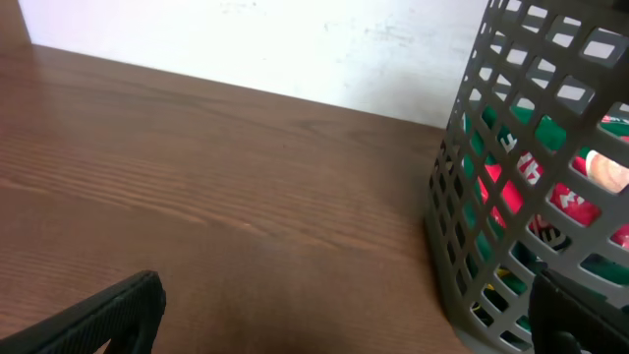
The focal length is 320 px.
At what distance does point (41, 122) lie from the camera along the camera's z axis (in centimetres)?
40.1

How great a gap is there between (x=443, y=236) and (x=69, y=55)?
68.8cm

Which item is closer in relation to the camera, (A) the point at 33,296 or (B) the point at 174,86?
(A) the point at 33,296

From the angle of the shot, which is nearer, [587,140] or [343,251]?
[587,140]

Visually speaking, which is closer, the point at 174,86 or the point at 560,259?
the point at 560,259

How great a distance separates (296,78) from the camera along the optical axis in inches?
23.20

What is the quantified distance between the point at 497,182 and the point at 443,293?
0.133m

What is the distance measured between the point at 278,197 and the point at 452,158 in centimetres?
19.3

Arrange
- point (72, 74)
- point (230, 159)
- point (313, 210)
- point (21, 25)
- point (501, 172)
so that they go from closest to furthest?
point (501, 172)
point (313, 210)
point (230, 159)
point (72, 74)
point (21, 25)

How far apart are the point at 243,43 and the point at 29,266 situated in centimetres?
44.6

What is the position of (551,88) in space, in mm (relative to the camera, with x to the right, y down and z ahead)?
(130, -50, 175)

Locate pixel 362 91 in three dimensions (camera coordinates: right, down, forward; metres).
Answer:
(0.085, -0.160, 0.596)

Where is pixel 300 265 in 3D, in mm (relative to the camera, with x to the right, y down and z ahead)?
(-16, 84, 303)

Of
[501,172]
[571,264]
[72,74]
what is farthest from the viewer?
[72,74]

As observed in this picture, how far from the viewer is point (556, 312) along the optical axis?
0.255ft

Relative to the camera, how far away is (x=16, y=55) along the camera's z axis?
1.738 ft

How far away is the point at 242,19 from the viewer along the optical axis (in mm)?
535

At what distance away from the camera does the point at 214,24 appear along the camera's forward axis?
0.543 metres

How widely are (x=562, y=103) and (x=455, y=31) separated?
422 mm

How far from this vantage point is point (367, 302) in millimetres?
286

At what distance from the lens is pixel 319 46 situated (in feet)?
1.812

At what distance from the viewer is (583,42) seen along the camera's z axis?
157 mm

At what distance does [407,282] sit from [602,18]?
245 millimetres
